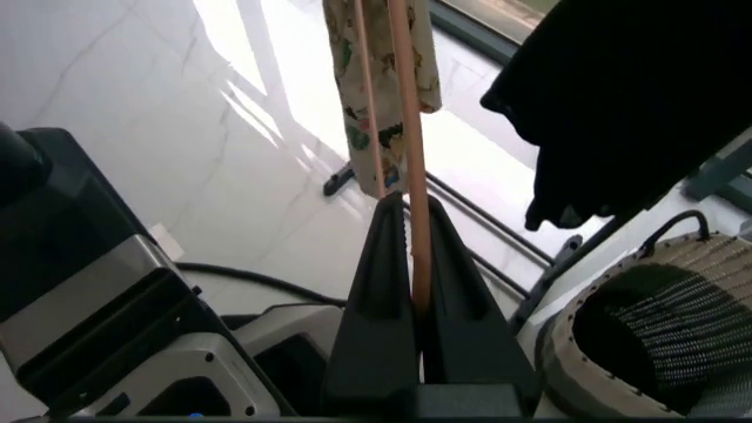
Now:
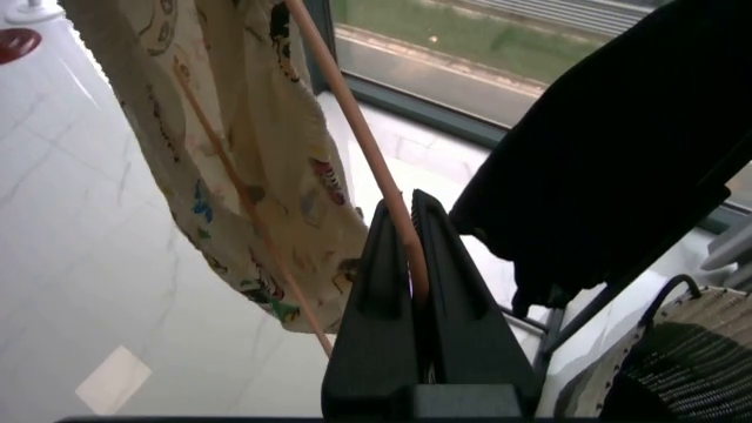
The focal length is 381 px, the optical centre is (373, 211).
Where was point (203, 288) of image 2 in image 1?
[247, 162]
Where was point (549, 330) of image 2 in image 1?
[555, 263]
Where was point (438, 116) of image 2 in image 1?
[500, 48]
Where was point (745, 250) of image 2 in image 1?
out of view
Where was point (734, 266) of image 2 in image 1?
out of view
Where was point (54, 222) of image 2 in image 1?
[124, 80]
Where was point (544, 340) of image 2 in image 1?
[548, 271]
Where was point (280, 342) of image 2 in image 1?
[307, 221]
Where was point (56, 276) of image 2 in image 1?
[123, 126]
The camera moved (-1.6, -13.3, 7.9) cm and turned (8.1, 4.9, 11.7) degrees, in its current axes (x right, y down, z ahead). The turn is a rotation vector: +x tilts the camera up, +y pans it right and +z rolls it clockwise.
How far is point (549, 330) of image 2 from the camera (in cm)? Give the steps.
Same point in image 1: (555, 263)
Lens distortion: small
Corrected for the turn = (555, 263) rotated by (-8.1, -4.9, -11.7) degrees = (532, 281)
Shift in y = 281 - 330 = -49 px
Pixels from centre = 281 - 211 = 70 px
Depth = (focal length * move down - pixels from centre * move ahead) / shift = (381 * (-13.3) - 70 * 7.9) / (-49) = (-5067.3 - 553) / (-49) = -5620.3 / (-49) = 114.7 cm
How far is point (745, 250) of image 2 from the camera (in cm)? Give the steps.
Same point in image 1: out of view, so can't triangulate
Depth ≈ 112.0 cm
